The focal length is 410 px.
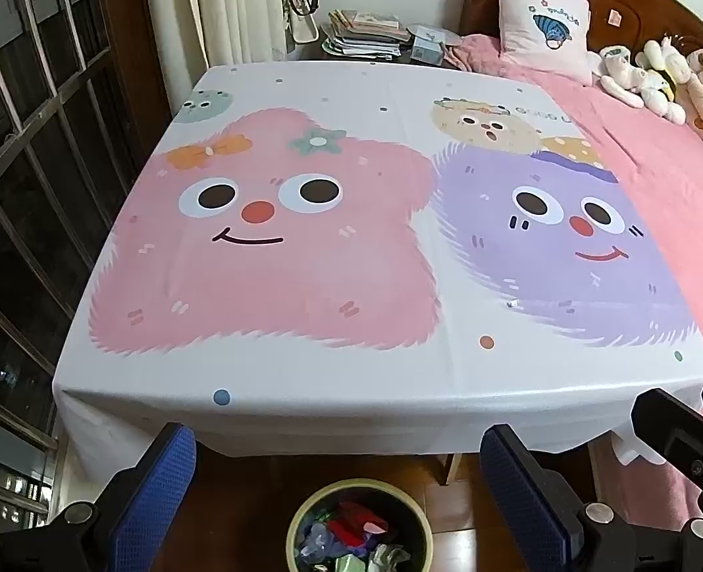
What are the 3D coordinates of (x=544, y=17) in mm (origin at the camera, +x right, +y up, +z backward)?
(703, 992, -1112)

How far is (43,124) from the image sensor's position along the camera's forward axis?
522mm

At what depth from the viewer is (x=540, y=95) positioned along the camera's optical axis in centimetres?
70.9

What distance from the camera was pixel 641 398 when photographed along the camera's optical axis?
116mm

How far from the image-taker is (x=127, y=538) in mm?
62

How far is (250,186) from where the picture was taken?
0.454 meters

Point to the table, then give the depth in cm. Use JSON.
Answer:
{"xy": [386, 406], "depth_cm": 30.1}

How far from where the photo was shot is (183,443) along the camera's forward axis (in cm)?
10.0

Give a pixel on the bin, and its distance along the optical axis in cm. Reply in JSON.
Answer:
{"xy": [360, 546], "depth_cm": 66.1}

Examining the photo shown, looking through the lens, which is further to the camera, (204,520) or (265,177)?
(204,520)

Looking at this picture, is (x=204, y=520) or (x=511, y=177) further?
(x=204, y=520)

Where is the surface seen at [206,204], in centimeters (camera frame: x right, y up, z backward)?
(-16.3, 9.4, -43.3)

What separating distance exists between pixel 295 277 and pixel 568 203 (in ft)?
1.205

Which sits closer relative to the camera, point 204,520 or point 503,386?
point 503,386

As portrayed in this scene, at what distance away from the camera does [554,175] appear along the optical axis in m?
0.512

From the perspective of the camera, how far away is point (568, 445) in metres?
0.400

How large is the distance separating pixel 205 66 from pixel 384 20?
82.0 cm

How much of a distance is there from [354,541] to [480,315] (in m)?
0.568

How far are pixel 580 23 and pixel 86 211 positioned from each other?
5.703ft
